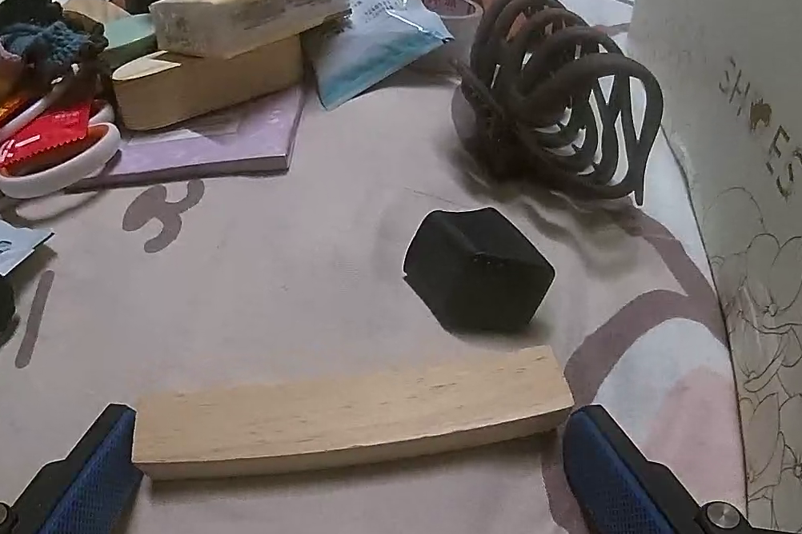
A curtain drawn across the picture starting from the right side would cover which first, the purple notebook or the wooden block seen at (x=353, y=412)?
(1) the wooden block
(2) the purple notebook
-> (1)
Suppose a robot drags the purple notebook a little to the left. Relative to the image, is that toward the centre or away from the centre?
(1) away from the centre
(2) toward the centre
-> (1)
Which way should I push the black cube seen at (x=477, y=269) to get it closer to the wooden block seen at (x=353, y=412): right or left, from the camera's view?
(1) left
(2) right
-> (1)
